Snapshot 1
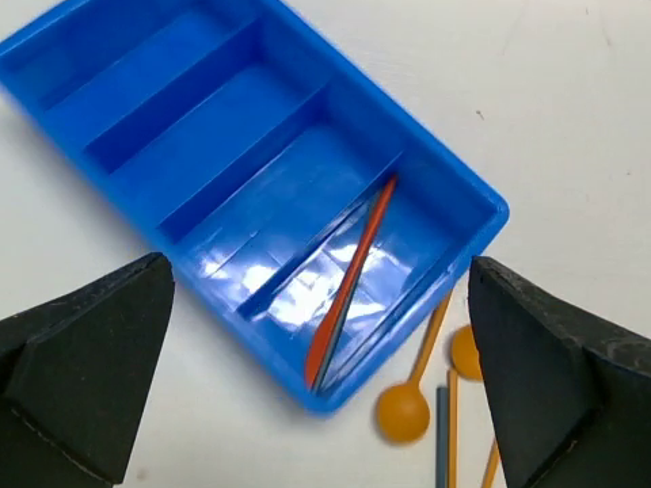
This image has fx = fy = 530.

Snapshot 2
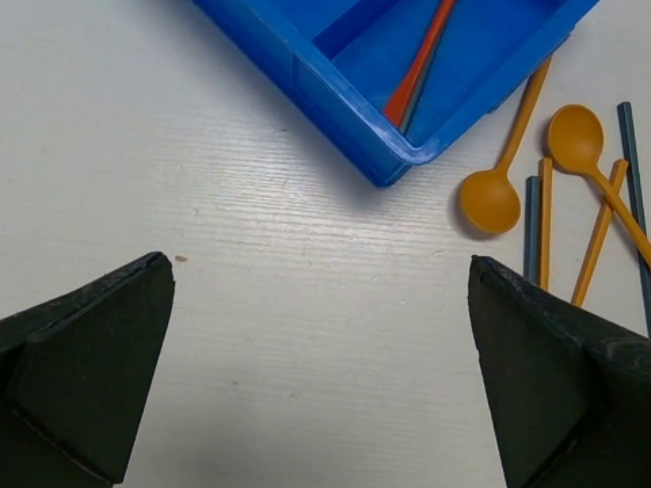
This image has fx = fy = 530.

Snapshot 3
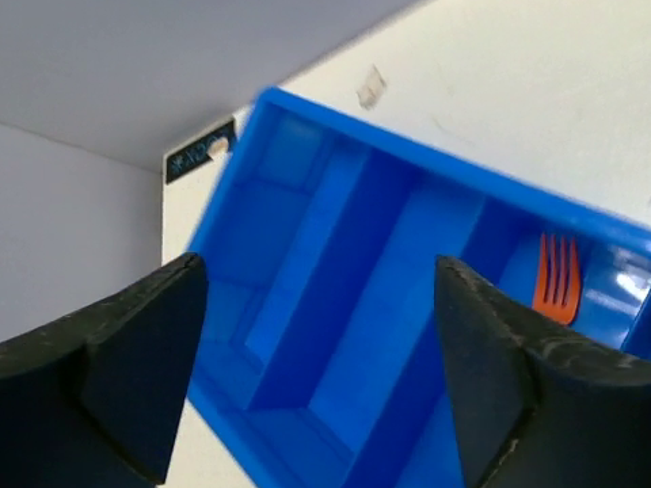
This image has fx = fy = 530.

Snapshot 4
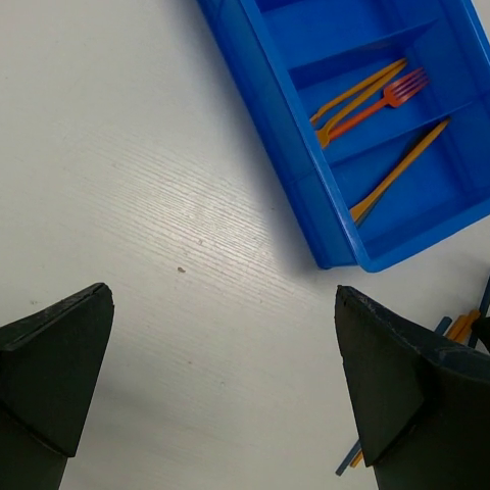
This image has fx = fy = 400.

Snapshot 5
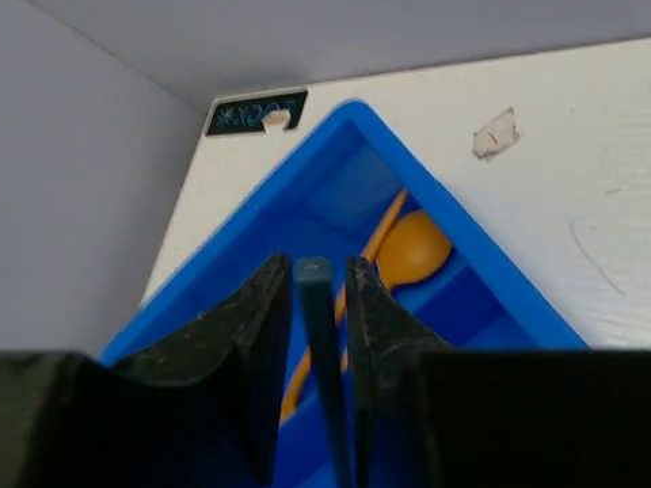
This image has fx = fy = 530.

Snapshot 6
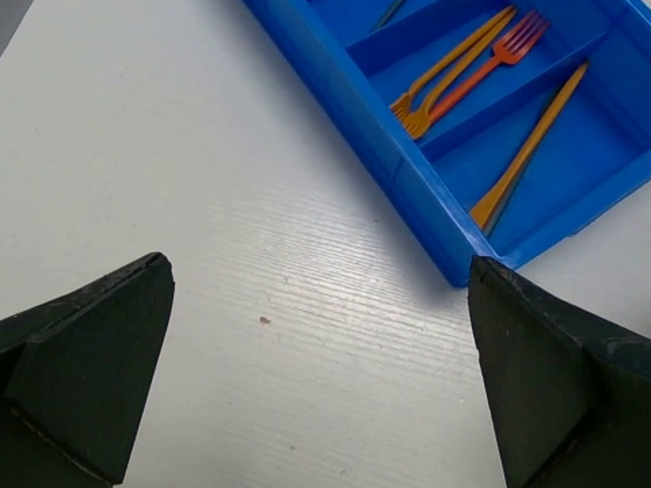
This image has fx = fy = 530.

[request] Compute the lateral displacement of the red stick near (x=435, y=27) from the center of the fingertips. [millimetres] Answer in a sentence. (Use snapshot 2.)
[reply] The arm's lateral step to align the jaws with the red stick near (x=435, y=27) is 68 millimetres to the right.
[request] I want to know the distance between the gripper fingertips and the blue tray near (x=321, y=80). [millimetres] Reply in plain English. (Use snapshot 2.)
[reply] Straight-line range from the fingertips to the blue tray near (x=321, y=80): 135 millimetres.
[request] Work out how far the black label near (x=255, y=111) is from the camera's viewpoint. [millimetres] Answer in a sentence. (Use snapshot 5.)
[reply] Along the camera's viewing axis, the black label near (x=255, y=111) is 422 millimetres out.
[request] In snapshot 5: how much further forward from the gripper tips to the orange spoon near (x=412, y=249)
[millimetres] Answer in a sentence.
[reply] The approach-axis offset between the TCP and the orange spoon near (x=412, y=249) is 75 millimetres.
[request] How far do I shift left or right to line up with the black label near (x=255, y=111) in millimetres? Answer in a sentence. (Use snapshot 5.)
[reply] The left/right displacement of the black label near (x=255, y=111) relative to the tool tip is 61 millimetres to the left.
